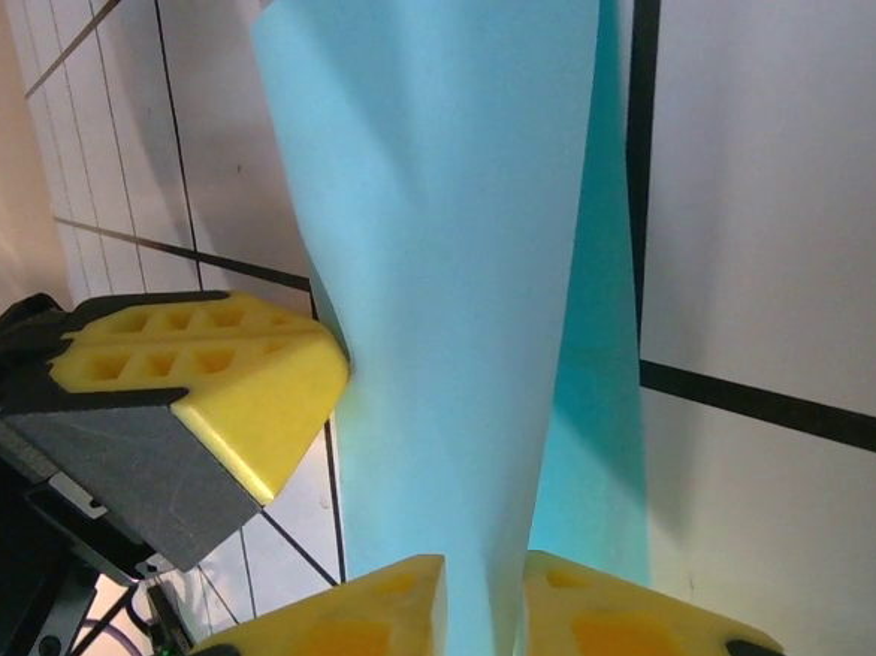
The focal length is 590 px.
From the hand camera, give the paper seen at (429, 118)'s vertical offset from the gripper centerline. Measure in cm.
6.5 up
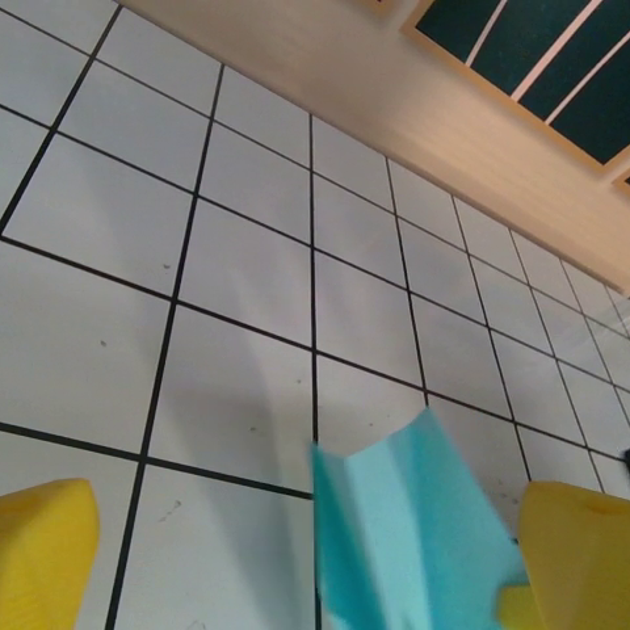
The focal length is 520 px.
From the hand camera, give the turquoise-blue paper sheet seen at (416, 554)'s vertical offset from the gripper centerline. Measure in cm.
14.7 down
